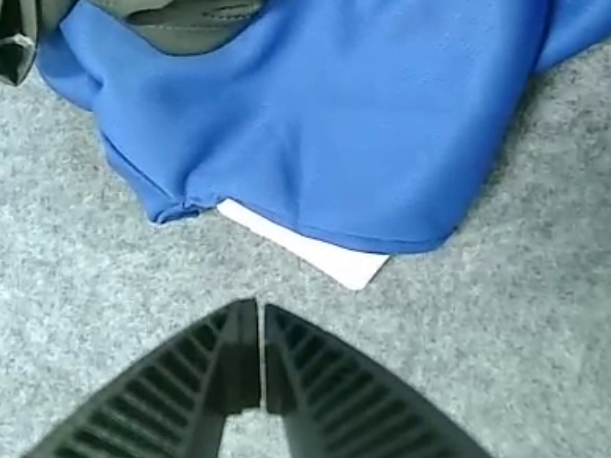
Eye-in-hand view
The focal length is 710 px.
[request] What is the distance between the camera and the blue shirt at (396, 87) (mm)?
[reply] 219 mm, roughly.
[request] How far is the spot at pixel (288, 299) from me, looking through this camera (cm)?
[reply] I'd estimate 26.6 cm.
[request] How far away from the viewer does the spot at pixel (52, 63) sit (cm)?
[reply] It's 27.1 cm away.
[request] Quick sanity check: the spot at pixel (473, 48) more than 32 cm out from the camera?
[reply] No.
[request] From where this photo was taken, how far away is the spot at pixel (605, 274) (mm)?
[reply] Approximately 236 mm.
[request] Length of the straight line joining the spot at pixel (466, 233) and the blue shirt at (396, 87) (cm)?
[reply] Roughly 6.2 cm.
